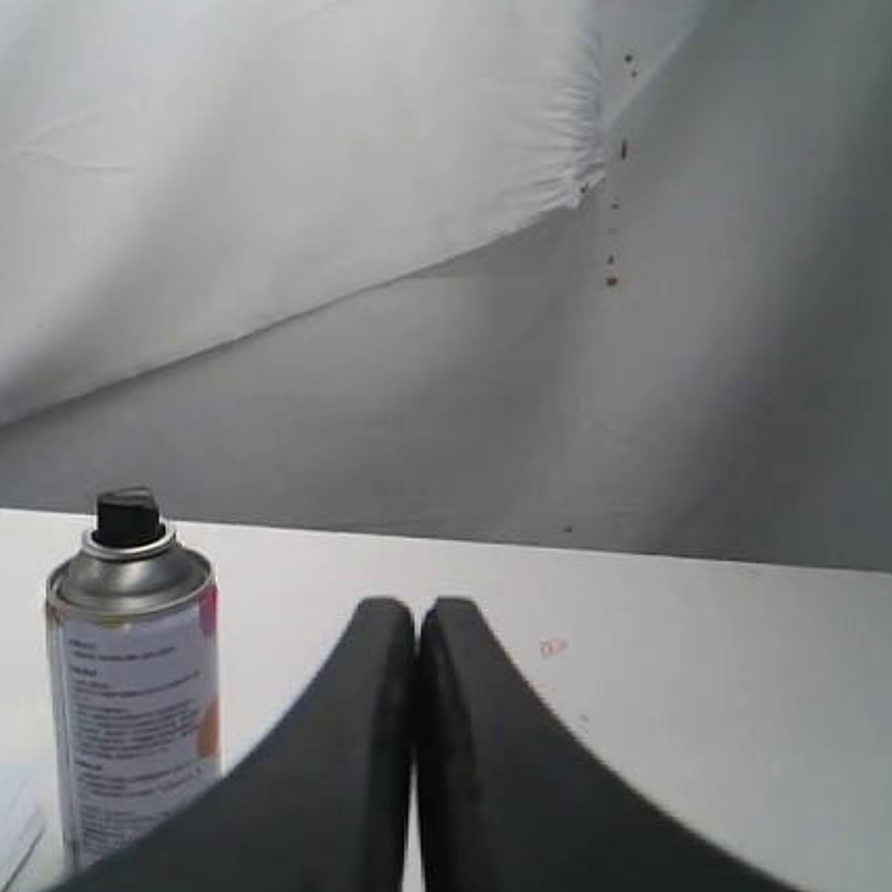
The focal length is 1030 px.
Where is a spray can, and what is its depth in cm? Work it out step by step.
Pixel: (132, 675)
Edge pixels: (50, 684), (218, 675)
Apparent size = √((218 - 50)² + (684 - 675)²) = 168 px
True size ≈ 5.9 cm
Depth = focal length · true size / apparent size = 1030 · 5.9 / 168 = 36.2 cm
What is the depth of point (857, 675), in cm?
57.6
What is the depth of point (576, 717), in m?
0.527
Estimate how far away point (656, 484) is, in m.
0.999
